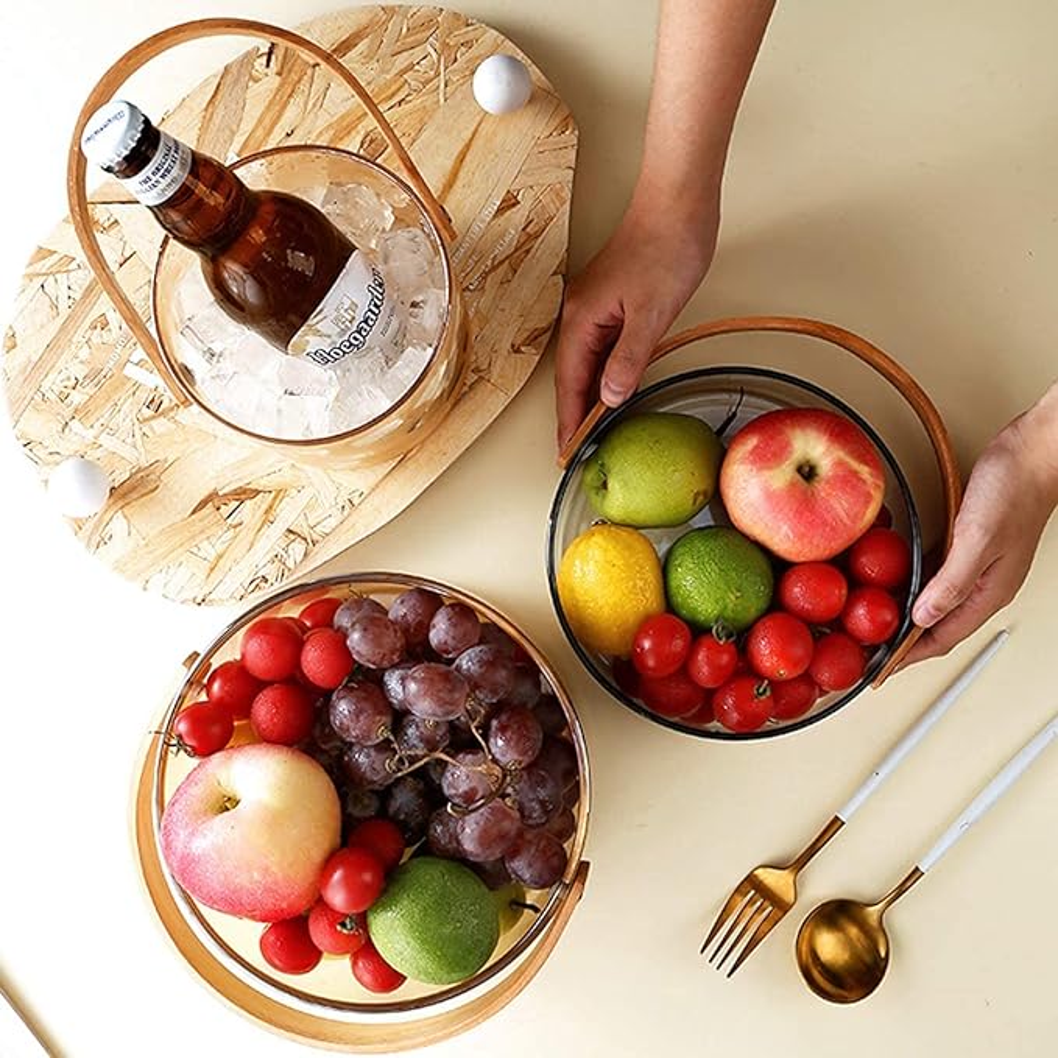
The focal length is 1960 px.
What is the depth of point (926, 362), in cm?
92.3
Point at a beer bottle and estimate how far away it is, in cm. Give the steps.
Pixel: (253, 243)
Edges: (91, 119), (393, 352)
Size in pixels = √((393 - 91)² + (352 - 119)²) = 381 px
Actual size ≈ 15.8 cm
Depth = focal length × actual size / size in pixels = 1960 × 15.8 / 381 = 81.3 cm
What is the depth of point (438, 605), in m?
0.854
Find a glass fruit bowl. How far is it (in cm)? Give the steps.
Pixel: (715, 410)
Edges: (706, 370), (750, 737)
Size in pixels = √((750 - 706)² + (737 - 370)²) = 370 px
Actual size ≈ 17.2 cm
Depth = focal length × actual size / size in pixels = 1960 × 17.2 / 370 = 91.1 cm
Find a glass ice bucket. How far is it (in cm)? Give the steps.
Pixel: (243, 359)
Edges: (144, 41), (405, 452)
Size in pixels = √((405 - 144)² + (452 - 41)²) = 487 px
Actual size ≈ 21.5 cm
Depth = focal length × actual size / size in pixels = 1960 × 21.5 / 487 = 86.5 cm
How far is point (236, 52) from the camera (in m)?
0.950
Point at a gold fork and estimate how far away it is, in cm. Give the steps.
Pixel: (781, 882)
Edges: (709, 960), (1008, 633)
Size in pixels = √((1008 - 709)² + (960 - 633)²) = 443 px
Actual size ≈ 20.4 cm
Depth = focal length × actual size / size in pixels = 1960 × 20.4 / 443 = 90.3 cm
